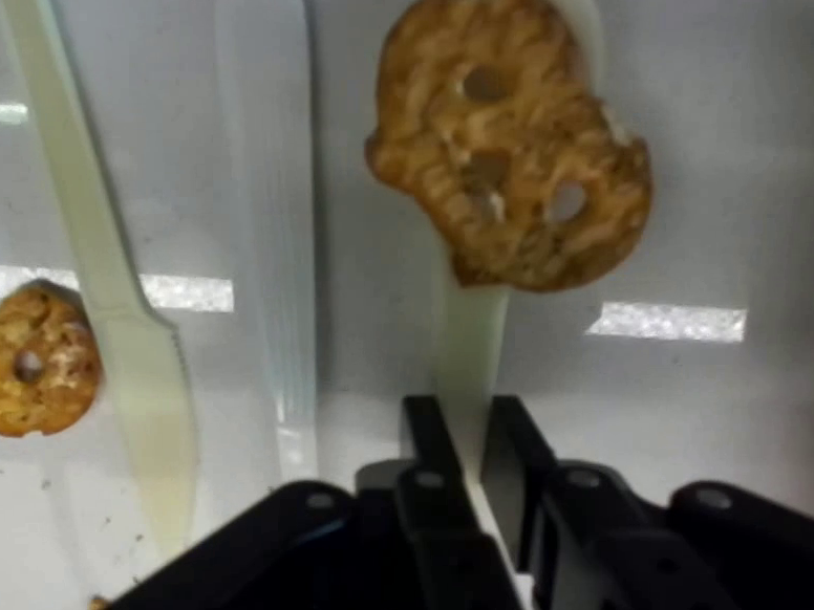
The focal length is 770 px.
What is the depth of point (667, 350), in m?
0.172
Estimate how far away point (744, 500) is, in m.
0.119
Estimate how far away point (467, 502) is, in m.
0.121
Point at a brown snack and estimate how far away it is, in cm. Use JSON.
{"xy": [497, 144], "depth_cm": 13.4}
